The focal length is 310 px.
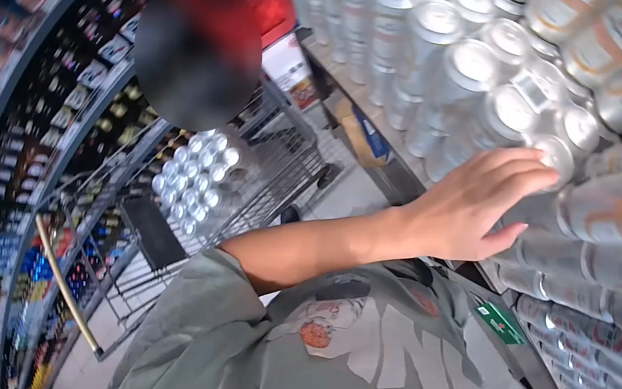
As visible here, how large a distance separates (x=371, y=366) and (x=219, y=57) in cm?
120.8

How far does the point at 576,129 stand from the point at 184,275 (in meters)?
0.447

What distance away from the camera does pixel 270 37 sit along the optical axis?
3.995 feet

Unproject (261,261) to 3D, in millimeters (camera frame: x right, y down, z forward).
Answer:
(-55, 72, 326)

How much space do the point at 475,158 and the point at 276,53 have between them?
110.6cm

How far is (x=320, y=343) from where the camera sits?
218 millimetres

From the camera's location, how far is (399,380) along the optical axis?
0.203m

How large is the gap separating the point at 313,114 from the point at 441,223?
4.131ft

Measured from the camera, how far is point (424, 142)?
502mm

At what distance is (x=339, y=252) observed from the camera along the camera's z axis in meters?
0.303

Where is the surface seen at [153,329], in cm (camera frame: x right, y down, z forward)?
(-13.4, 10.1, 20.8)

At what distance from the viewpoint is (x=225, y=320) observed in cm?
22.9

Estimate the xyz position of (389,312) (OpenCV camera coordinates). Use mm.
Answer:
(81, 125, 298)

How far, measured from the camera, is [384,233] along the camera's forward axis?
11.40 inches

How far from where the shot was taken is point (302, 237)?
311 mm

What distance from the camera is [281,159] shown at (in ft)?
3.700
